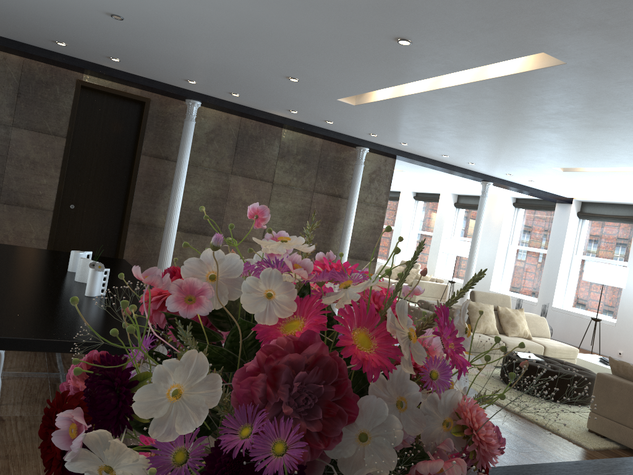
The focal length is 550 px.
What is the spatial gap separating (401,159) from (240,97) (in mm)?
3447

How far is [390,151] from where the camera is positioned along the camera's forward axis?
9.34 metres

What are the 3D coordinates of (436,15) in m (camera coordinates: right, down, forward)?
(0.80, -1.49, 3.68)

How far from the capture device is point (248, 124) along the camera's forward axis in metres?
8.55

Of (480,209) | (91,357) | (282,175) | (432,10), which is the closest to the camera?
(91,357)

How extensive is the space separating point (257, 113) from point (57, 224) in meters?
3.25

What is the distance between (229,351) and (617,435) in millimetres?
5438

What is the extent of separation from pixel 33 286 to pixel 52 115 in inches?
175

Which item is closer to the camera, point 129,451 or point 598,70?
point 129,451

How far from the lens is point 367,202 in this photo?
32.0ft

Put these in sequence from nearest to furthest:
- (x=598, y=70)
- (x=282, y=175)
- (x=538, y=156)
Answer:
(x=598, y=70), (x=538, y=156), (x=282, y=175)

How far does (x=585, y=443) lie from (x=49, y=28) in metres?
6.61

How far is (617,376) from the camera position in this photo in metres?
5.13

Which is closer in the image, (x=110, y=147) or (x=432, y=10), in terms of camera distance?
(x=432, y=10)

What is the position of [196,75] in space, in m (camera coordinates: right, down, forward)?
(-1.46, -1.98, 6.68)

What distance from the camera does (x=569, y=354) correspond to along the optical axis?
800cm

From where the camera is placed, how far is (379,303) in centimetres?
58

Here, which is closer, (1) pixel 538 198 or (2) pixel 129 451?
(2) pixel 129 451

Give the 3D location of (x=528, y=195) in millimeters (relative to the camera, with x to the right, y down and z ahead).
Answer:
(4447, -889, 11514)

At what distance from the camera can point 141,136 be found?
782 cm

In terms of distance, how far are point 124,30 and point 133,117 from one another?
274 centimetres

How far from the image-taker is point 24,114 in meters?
7.12

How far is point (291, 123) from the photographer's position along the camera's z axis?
8428mm
